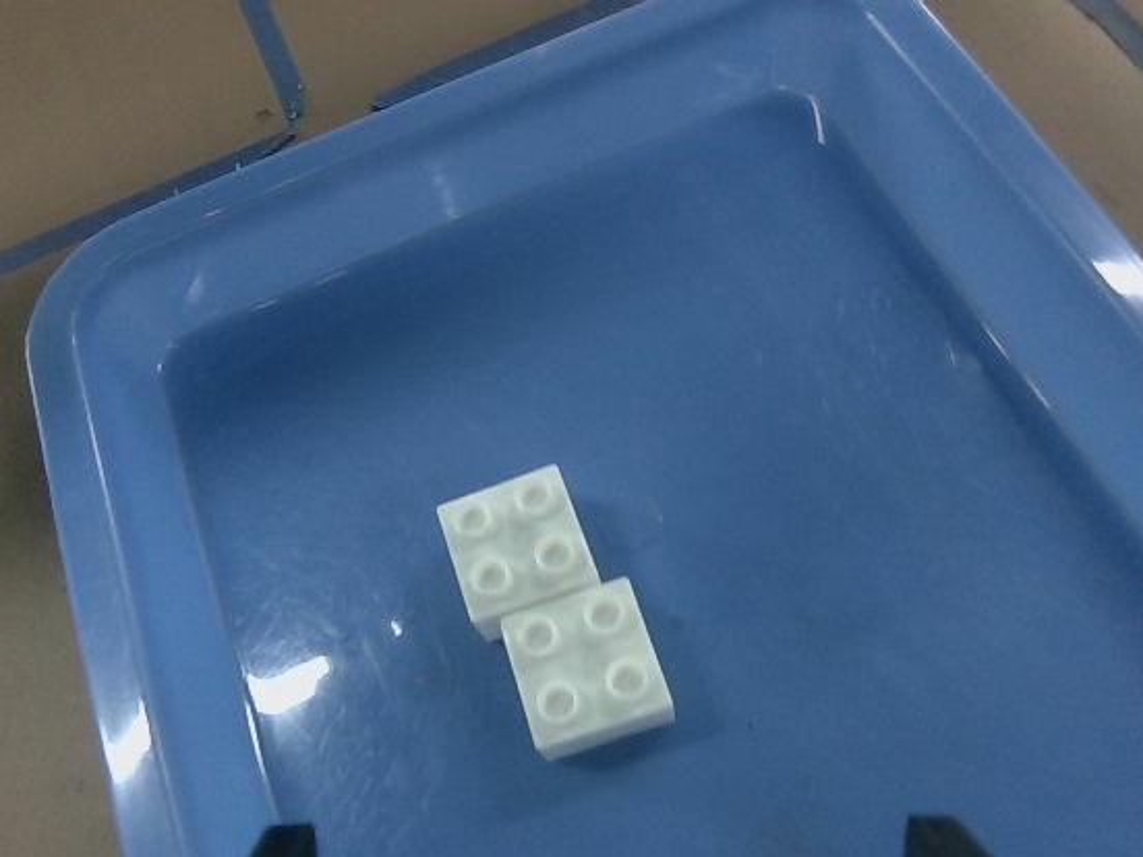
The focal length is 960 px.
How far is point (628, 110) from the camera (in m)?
0.289
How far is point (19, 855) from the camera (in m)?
0.239
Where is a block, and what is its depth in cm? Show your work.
Location: (593, 684)
Opposite edges: (563, 596), (608, 740)
Span in the image = √((608 − 563)² + (740 − 596)²) = 151 px
Physical span ≈ 3.4 cm
Depth = focal length × physical span / span in the image = 960 × 3.4 / 151 = 21.6 cm
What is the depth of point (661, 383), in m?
0.263
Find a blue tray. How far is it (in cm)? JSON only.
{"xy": [744, 263], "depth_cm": 27.5}
